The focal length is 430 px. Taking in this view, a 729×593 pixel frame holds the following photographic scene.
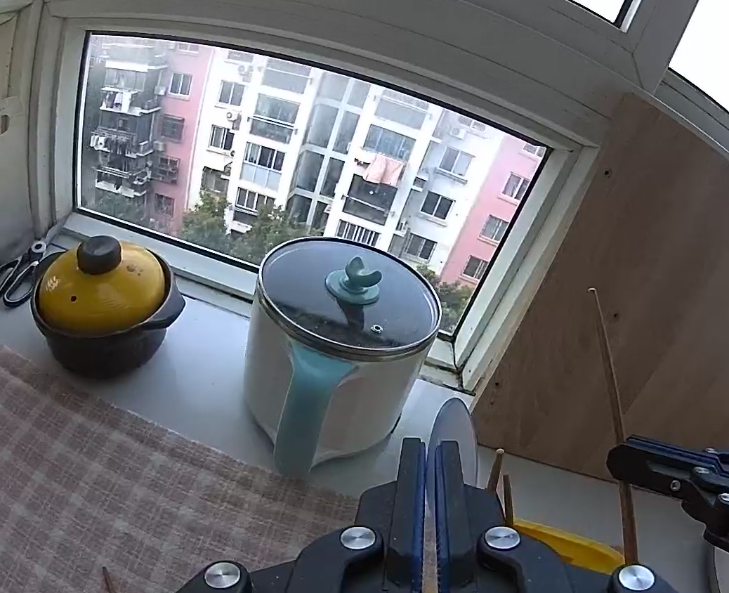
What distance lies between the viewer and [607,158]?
0.332 meters

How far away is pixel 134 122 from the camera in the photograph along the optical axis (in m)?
0.505

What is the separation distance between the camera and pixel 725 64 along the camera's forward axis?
32.0 centimetres

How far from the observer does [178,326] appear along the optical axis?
1.627ft

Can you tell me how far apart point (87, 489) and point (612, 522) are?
56.9 centimetres

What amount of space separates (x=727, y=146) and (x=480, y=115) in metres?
0.297

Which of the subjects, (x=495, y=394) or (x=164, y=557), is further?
(x=495, y=394)

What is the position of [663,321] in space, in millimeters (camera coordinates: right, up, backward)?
(310, -19, -374)

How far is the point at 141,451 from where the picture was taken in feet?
1.136

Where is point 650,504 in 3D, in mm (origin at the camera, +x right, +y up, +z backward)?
(384, -279, -443)

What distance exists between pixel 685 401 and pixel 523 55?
42.7 centimetres

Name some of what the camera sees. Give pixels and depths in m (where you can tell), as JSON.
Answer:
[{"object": "yellow-lidded clay pot", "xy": [102, 307], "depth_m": 0.359}, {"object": "chopstick", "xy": [612, 384]}, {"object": "cloth", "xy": [4, 476]}, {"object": "grey-white rice paddle", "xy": [456, 432]}]

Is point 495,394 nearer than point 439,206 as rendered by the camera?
Yes

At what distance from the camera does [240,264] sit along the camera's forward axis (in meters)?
0.581

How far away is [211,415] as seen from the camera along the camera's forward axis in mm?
407

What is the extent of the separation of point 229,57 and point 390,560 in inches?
20.91

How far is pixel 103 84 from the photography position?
0.479 m

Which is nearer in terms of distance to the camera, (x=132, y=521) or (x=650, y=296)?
(x=132, y=521)
